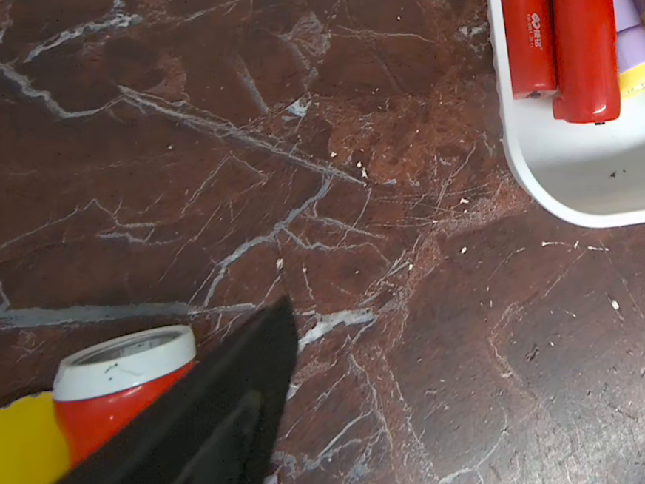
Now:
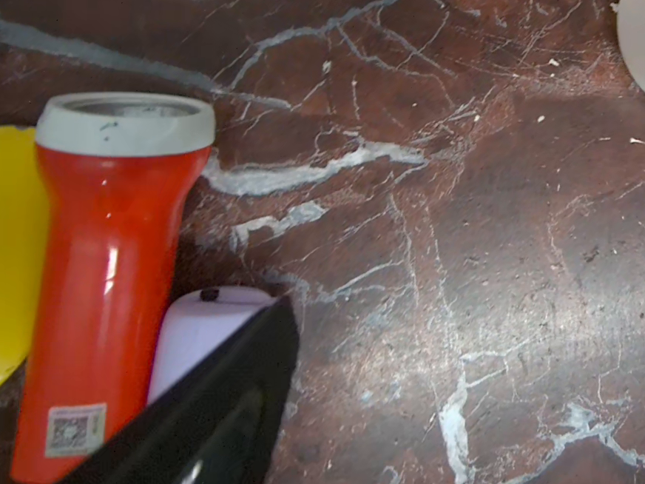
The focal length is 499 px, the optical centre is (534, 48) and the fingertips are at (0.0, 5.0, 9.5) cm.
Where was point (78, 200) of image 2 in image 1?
[92, 439]
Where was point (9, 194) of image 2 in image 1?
[32, 452]
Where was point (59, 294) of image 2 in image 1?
out of view
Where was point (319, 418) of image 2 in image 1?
out of view
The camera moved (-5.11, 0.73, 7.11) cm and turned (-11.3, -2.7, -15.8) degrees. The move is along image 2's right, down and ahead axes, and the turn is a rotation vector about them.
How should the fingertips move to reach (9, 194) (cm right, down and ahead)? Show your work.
Match in image 1: (32, 452)
Lens distortion: small
Corrected for the turn = (32, 452) rotated by (11.3, 2.7, 15.8) degrees = (57, 177)
Disparity in x = 57 - 9 = 48 px
Pixels from centre = 57 - 534 = -477 px
Depth = (focal length · move right - pixels from centre · move ahead) / disparity = (499 · (-5.11) - (-477) · 7.11) / 48 = (-2549.89 - (-3391.47)) / 48 = 841.58 / 48 = 17.5 cm
Right of the camera ≈ -18.5 cm
Down from the camera ≈ 4.8 cm
From the fingertips = (right, down, depth) - fingertips = (-18.5, 4.8, 17.5) - (0.0, 5.0, 9.5) = (-18.5, -0.2, 8.0) cm
Between the fingers? no
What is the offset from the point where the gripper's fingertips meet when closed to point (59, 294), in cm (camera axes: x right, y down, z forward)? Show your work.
Match in image 1: out of view, so can't triangulate
Depth ≈ 15.9 cm
Right of the camera ≈ -15.2 cm
Down from the camera ≈ 7.4 cm
From the fingertips = (right, down, depth) - fingertips = (-15.2, 7.4, 15.9) - (0.0, 5.0, 9.5) = (-15.2, 2.4, 6.4) cm
Between the fingers? no
